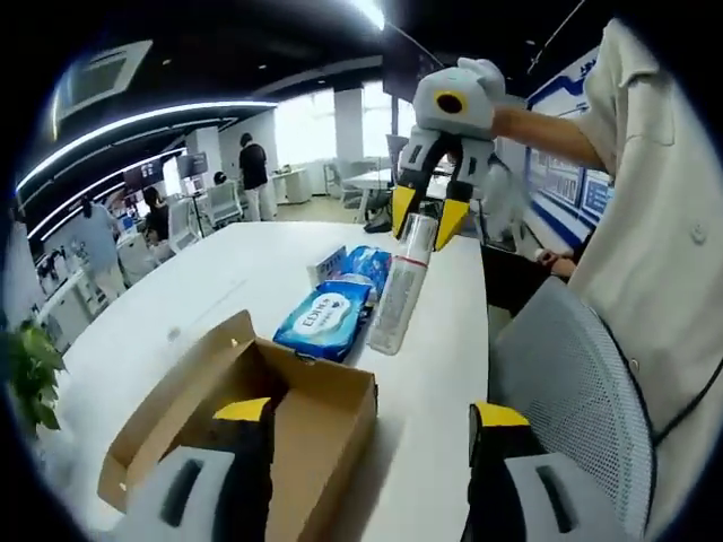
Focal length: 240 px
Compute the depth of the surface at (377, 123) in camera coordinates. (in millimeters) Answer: 3578 mm
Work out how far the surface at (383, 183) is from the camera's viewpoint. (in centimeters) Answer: 197.0 cm
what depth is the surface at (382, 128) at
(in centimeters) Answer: 360.4 cm
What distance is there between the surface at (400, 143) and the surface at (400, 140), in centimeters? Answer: 2.0 cm
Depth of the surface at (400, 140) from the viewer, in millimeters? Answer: 901 mm
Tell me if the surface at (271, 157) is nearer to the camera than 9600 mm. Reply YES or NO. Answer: YES
